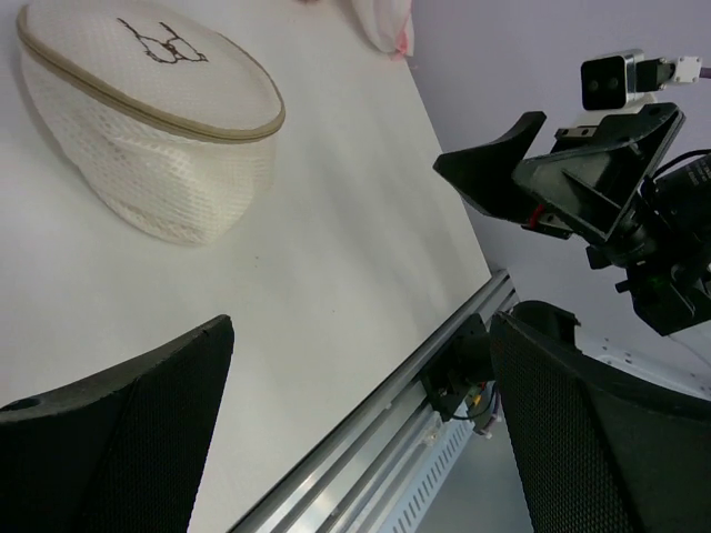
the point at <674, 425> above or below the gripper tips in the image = Below
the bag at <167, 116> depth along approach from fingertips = 5.3 inches
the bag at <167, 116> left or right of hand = Left
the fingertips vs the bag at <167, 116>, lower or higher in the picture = Lower
